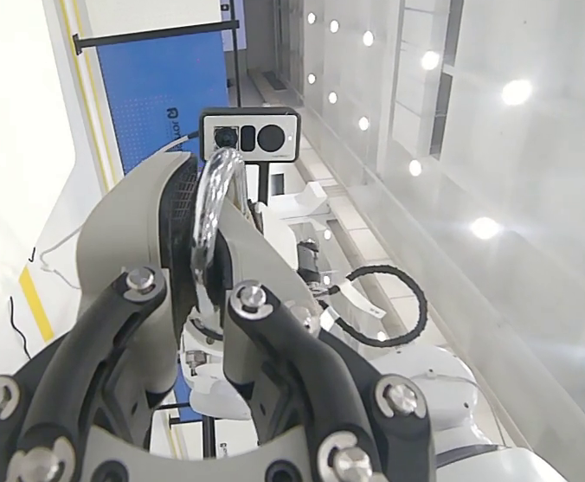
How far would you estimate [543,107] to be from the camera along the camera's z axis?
474.4cm

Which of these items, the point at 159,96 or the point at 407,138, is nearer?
the point at 159,96

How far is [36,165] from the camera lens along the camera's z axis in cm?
46.7

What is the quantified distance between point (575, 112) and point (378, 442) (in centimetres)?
538.9

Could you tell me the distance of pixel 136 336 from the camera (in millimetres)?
87

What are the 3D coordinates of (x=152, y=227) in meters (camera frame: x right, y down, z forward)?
(-0.036, -0.003, 0.106)

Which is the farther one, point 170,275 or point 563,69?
point 563,69

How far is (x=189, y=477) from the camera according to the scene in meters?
0.063

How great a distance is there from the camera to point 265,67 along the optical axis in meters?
8.388

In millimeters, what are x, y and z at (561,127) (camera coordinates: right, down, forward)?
(2752, -1173, 4651)

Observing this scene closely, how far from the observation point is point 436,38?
5762 millimetres

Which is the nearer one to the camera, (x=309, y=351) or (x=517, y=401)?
(x=309, y=351)

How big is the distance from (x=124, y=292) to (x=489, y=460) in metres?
0.500

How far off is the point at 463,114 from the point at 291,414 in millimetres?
6234

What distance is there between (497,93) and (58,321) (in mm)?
5265

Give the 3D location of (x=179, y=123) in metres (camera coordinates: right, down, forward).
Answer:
(-0.811, -0.859, 2.895)

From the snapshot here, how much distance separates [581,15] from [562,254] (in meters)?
2.439

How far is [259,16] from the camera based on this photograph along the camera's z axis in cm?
786.3

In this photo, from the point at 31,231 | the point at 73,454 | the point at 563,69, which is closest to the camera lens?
the point at 73,454

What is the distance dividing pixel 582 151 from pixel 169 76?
4.152m

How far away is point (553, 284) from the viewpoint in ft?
17.121

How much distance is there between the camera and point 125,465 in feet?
0.204

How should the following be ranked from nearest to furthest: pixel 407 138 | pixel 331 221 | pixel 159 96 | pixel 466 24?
pixel 159 96 → pixel 466 24 → pixel 407 138 → pixel 331 221
